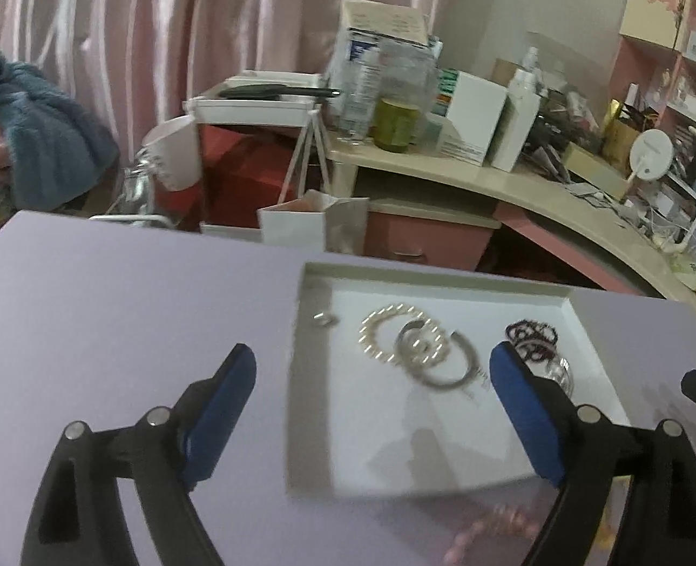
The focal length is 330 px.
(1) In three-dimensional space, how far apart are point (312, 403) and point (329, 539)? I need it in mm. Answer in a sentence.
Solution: A straight line from point (312, 403) to point (329, 539) would be 96 mm long.
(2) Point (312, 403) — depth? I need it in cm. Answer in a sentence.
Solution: The z-distance from the camera to point (312, 403) is 21.9 cm.
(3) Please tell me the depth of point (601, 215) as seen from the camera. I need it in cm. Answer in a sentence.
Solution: Along the camera's viewing axis, point (601, 215) is 64.0 cm out.
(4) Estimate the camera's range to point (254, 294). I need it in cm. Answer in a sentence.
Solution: Along the camera's viewing axis, point (254, 294) is 28.6 cm out.
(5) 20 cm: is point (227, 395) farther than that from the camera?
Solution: Nope.
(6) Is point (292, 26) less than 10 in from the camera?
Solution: Nope.
